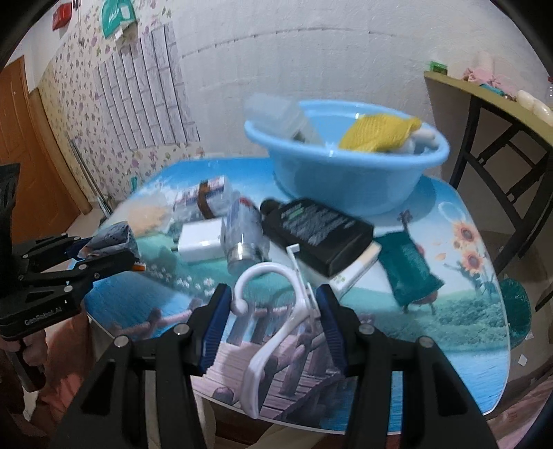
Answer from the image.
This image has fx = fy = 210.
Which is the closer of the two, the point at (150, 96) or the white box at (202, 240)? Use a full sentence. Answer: Between the point at (150, 96) and the white box at (202, 240), the one that comes first in depth is the white box at (202, 240).
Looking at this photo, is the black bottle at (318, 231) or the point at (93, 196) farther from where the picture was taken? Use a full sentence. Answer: Out of the black bottle at (318, 231) and the point at (93, 196), the one further from the camera is the point at (93, 196).
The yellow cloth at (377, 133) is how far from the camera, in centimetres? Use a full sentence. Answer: The yellow cloth at (377, 133) appears at a camera distance of 15.2 centimetres.
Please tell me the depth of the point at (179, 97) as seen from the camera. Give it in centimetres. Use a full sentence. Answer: The point at (179, 97) lies at roughly 69.9 centimetres from the camera.
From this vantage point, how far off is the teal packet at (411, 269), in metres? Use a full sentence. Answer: The distance from the camera to the teal packet at (411, 269) is 0.162 metres.
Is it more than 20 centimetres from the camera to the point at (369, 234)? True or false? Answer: false
